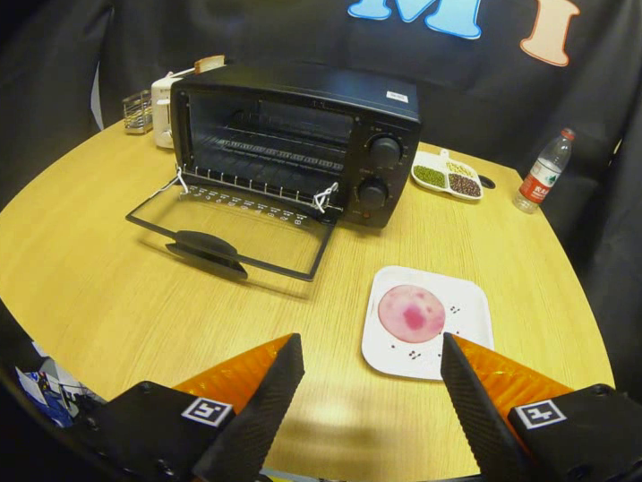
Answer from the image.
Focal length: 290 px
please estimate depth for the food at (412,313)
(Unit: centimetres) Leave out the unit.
30.5

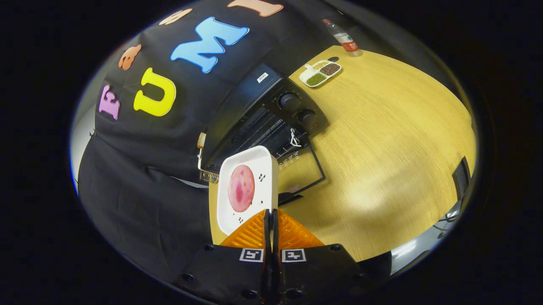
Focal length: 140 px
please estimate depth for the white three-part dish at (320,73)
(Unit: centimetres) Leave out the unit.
42.5

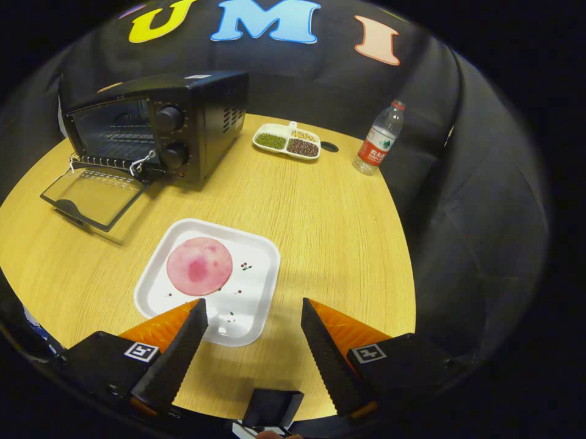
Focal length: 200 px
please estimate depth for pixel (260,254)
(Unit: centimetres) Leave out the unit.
23.9

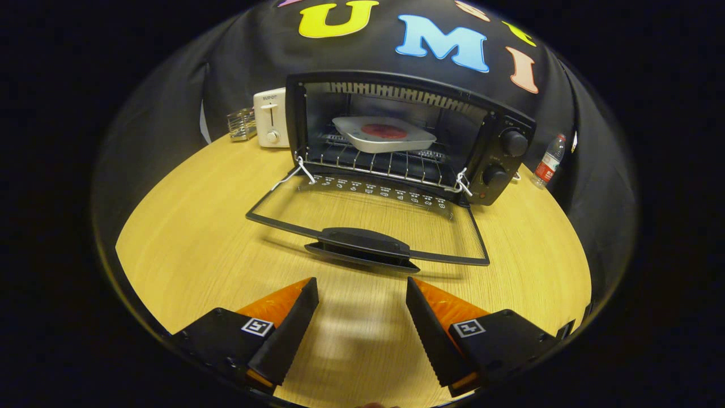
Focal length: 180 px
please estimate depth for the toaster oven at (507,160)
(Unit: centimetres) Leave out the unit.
19.0

